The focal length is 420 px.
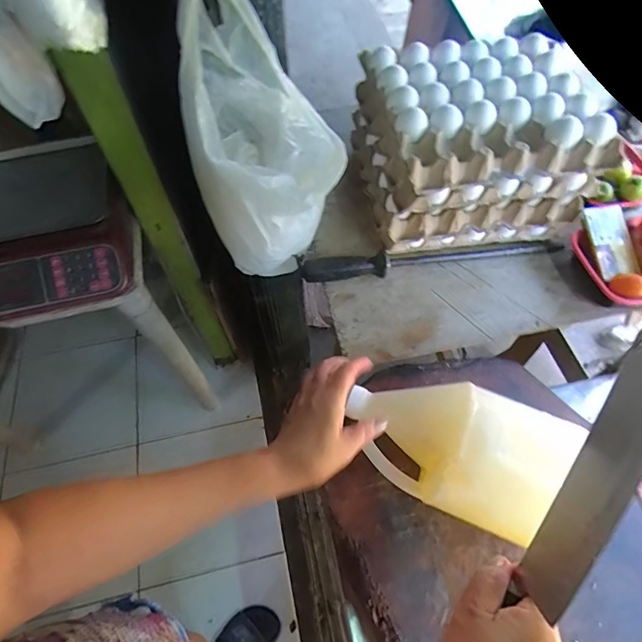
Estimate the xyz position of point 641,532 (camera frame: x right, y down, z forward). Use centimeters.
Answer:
(39.3, 25.9, 51.4)

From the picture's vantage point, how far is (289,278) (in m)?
1.030

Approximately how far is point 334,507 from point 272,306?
63.6 cm

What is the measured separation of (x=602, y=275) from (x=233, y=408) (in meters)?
1.092

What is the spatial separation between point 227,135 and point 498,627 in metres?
0.604

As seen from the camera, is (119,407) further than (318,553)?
Yes

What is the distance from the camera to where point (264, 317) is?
1.110m

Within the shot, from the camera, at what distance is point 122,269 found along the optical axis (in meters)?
0.721

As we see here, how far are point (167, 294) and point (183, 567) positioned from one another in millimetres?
883

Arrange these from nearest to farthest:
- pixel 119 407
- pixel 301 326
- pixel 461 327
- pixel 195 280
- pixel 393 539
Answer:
pixel 393 539 → pixel 461 327 → pixel 195 280 → pixel 301 326 → pixel 119 407

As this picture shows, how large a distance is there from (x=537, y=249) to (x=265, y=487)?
1.809ft

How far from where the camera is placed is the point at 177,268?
38.71 inches

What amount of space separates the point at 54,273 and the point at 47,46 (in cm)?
35.6

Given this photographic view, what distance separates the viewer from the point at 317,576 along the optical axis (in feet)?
3.851

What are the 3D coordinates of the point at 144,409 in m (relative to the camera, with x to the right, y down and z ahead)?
(-0.581, 0.292, 1.380)

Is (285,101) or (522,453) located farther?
(285,101)

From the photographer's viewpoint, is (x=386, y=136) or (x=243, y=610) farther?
(x=243, y=610)

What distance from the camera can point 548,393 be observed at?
1.929ft

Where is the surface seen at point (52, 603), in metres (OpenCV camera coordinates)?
(-0.205, 0.216, 0.320)

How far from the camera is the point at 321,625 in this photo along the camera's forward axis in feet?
3.594

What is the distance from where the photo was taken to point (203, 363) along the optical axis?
4.683ft

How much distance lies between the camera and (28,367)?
1.434m

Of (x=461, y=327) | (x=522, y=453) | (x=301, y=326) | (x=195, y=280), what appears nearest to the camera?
(x=522, y=453)
